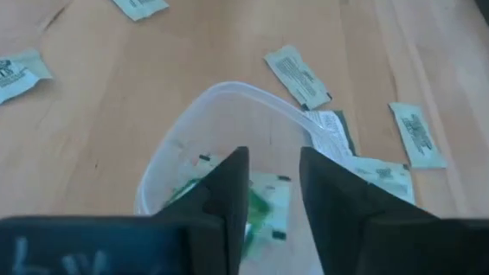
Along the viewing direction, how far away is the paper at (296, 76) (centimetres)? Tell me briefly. The depth is 23.3 cm.
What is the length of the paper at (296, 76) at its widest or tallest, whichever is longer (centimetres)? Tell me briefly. Best guess, 6.1 cm.
